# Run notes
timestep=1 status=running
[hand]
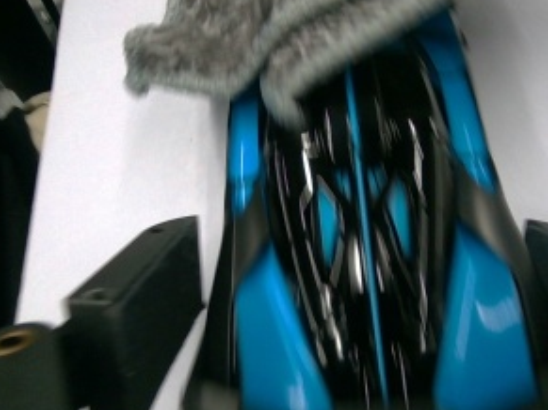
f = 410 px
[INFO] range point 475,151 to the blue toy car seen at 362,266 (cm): 3.7
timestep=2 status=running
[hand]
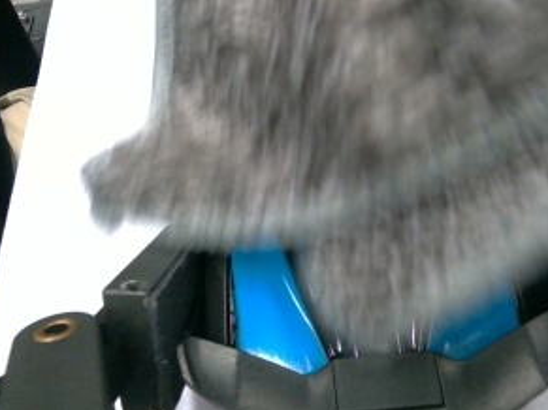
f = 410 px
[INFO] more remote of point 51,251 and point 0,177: point 0,177
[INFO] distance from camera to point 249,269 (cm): 6.8
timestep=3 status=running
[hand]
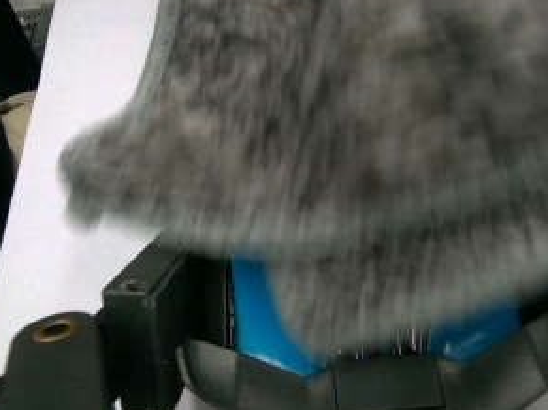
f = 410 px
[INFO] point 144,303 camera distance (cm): 6.3
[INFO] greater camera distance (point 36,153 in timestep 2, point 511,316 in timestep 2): point 36,153 in timestep 2
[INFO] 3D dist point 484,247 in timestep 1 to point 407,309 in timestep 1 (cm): 2.1
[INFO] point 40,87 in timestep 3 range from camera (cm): 15.3
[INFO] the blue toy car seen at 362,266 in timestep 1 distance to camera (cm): 8.5
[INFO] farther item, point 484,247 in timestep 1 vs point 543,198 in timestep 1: point 543,198 in timestep 1
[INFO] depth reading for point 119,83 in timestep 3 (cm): 14.9
